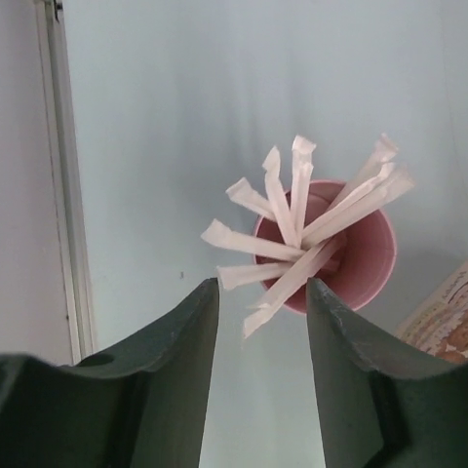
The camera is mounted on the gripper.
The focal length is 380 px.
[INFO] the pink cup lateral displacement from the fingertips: Right 3.7in.
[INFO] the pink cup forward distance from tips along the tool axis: 4.7in.
